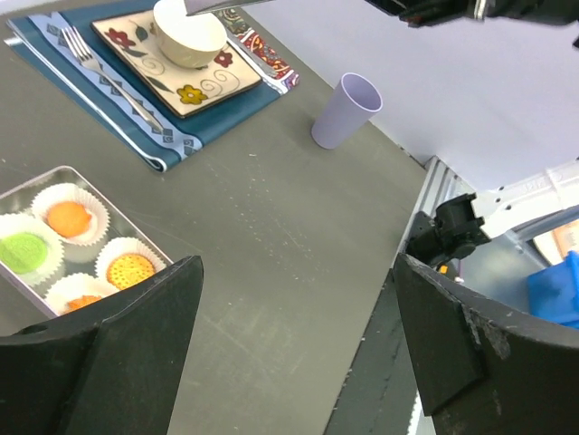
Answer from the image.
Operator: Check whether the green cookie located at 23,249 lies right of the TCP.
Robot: no
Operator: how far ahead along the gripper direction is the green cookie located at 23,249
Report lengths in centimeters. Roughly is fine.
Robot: 13 cm
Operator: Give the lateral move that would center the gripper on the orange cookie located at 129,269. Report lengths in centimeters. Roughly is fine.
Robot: 19 cm left
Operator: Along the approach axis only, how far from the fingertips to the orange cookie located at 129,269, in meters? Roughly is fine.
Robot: 0.13 m
